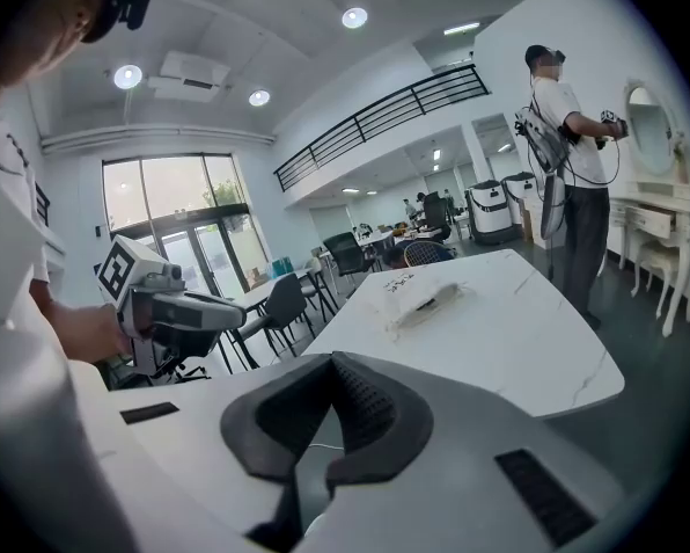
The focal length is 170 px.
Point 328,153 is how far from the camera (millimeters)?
It's about 4169 millimeters away.

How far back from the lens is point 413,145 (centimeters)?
355.2 centimeters, roughly.

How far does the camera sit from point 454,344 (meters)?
It's about 0.346 meters away.

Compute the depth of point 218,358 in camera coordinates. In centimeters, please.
It's about 204.7 centimeters away.

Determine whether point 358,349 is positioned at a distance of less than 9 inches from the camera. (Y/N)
N

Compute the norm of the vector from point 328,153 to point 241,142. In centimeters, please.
I'd say 286.4 centimeters.

